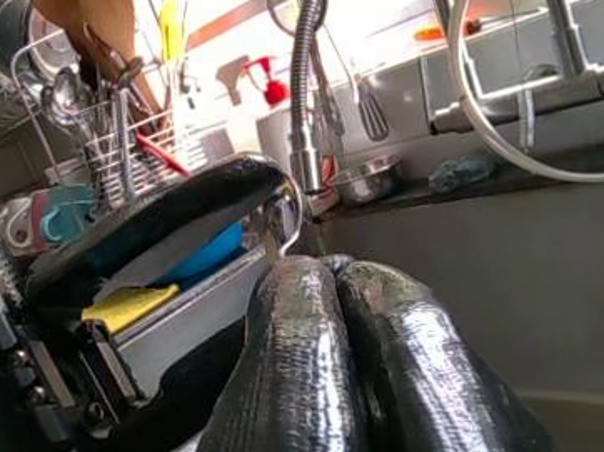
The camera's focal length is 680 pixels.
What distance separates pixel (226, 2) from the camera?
About 83.8 centimetres
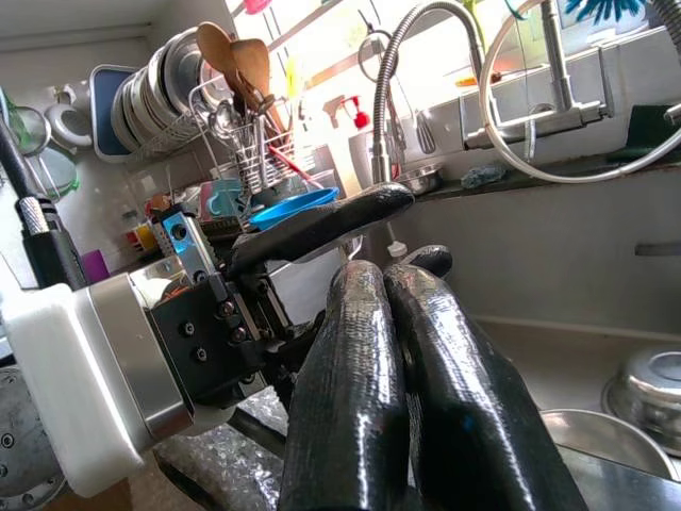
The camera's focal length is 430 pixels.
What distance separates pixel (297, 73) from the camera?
About 83.5 centimetres
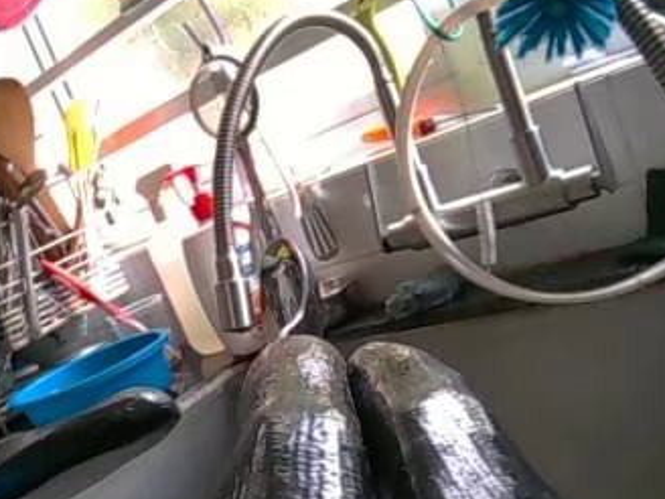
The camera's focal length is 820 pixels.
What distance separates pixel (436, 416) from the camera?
About 7.6 centimetres
